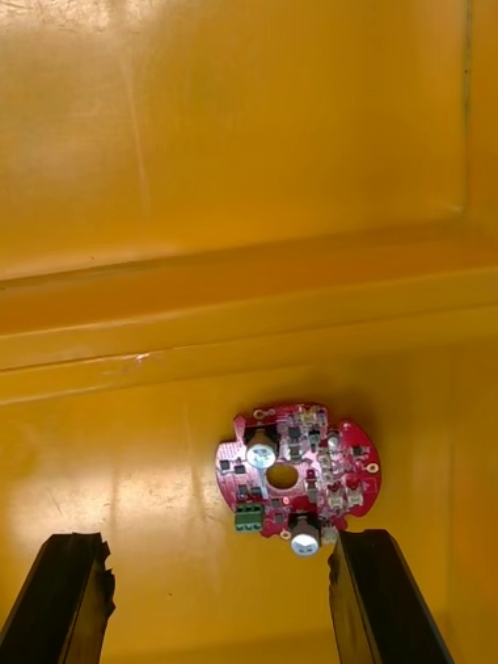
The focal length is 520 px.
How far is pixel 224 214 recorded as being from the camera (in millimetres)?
244

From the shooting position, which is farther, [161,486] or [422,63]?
[161,486]

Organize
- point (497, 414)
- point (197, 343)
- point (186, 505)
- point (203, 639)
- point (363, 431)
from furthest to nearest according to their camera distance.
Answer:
point (203, 639) → point (186, 505) → point (363, 431) → point (497, 414) → point (197, 343)

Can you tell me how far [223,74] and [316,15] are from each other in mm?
47

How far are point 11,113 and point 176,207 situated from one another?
8.4 cm

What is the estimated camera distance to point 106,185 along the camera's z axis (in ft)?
0.769

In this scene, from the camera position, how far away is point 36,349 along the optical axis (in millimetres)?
197

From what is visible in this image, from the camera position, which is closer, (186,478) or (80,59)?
(80,59)

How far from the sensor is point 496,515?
0.269 metres

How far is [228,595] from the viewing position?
338 mm

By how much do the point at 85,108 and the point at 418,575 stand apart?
33.3cm

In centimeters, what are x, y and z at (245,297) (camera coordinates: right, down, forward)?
(-0.1, -1.3, 19.7)

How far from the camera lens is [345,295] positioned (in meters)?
0.197

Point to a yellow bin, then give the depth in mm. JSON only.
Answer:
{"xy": [53, 488], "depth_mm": 296}

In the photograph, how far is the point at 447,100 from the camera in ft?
0.763

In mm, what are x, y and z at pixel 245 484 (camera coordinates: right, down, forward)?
(-2, 87, 299)

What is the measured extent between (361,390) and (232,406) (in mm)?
70

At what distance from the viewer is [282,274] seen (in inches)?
8.48
